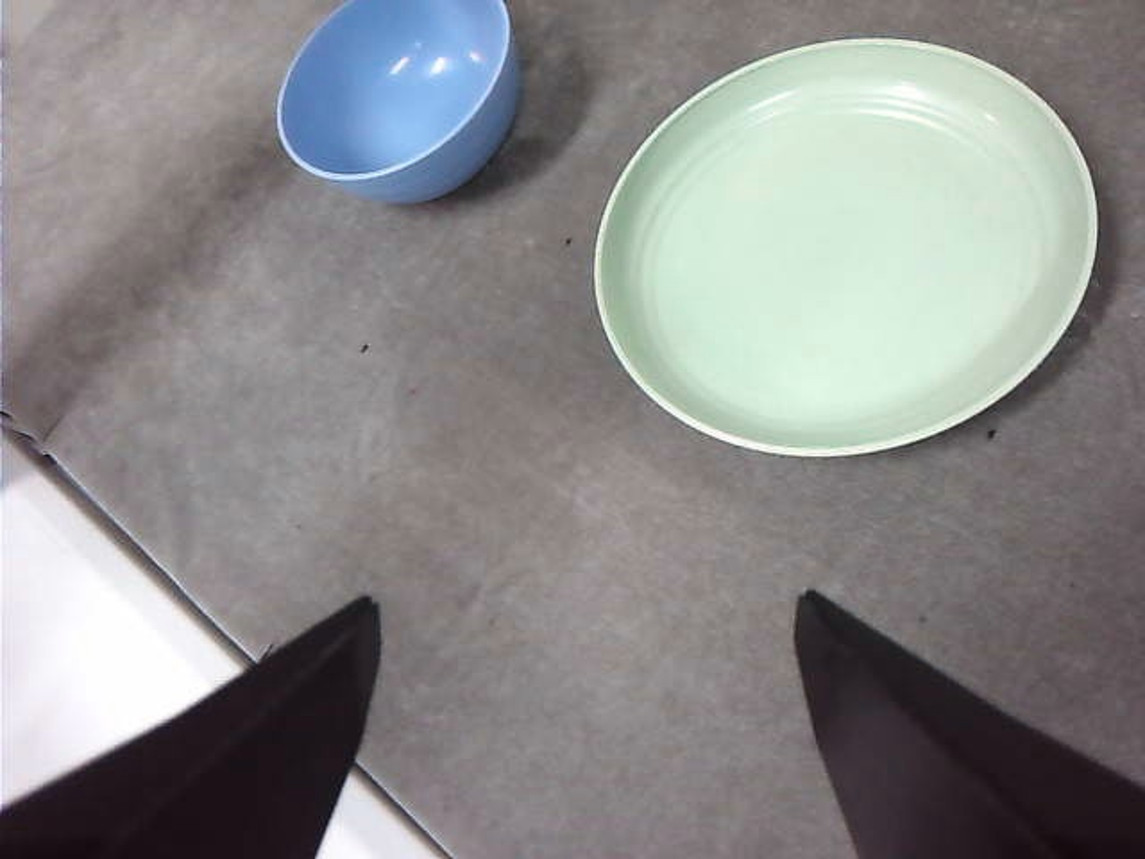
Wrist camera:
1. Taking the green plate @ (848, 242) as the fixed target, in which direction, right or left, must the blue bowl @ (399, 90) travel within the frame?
right
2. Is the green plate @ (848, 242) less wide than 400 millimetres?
yes
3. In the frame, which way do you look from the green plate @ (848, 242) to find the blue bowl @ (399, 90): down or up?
up
